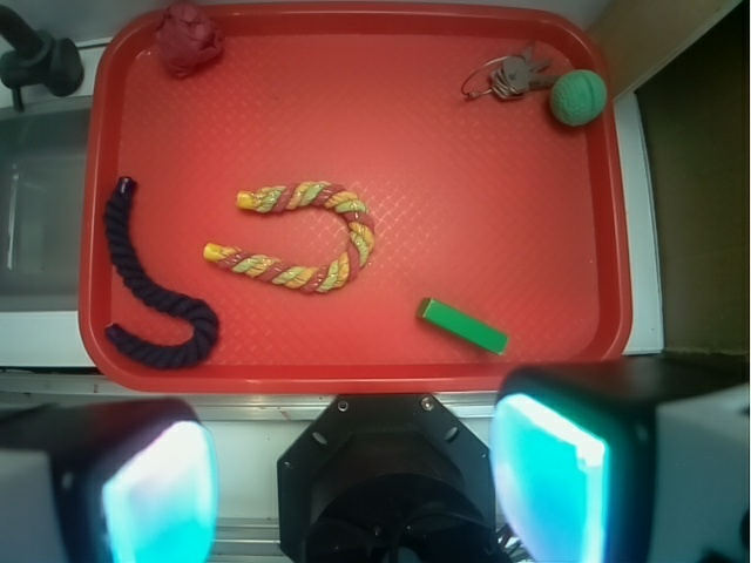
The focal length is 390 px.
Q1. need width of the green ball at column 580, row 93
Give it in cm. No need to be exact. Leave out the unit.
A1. 4

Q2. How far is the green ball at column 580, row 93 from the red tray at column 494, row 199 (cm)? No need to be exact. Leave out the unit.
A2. 10

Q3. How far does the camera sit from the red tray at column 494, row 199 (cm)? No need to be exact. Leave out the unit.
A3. 30

